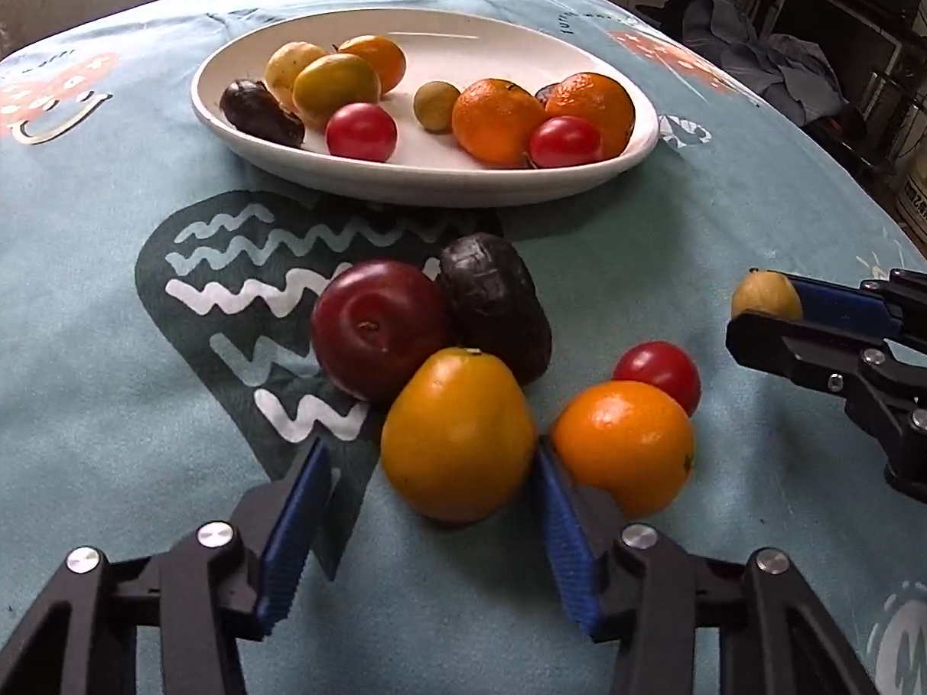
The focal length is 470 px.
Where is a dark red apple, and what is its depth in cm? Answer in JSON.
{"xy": [378, 321], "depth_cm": 11.7}
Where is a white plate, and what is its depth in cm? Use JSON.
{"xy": [455, 49], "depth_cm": 29.8}
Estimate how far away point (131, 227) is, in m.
0.166
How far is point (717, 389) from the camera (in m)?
0.146
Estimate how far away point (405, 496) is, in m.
0.105
